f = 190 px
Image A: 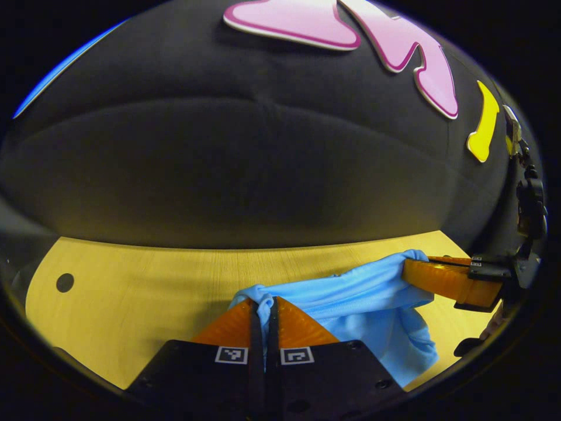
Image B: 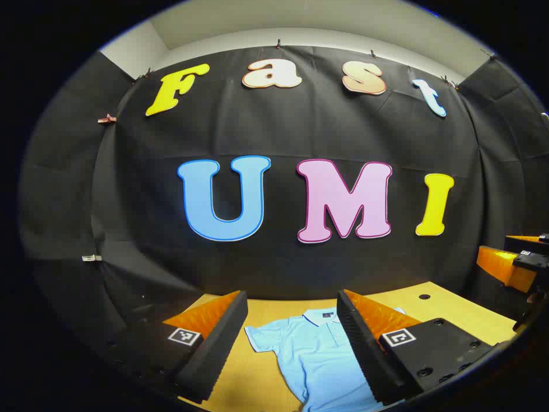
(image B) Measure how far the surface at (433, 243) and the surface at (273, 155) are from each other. roughly 30.9 in
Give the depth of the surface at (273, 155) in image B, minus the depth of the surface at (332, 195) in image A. 15.3 in
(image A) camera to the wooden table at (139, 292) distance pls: roughly 7.2 in
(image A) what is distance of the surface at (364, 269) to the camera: roughly 7.0 in
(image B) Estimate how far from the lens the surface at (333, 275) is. roughly 25.4 in
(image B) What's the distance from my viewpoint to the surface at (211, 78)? roughly 23.5 in
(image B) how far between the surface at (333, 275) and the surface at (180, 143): roughly 31.8 in
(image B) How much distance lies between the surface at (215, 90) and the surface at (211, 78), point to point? roughly 4.1 in
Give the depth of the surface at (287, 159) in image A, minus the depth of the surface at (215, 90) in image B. -17.0 in
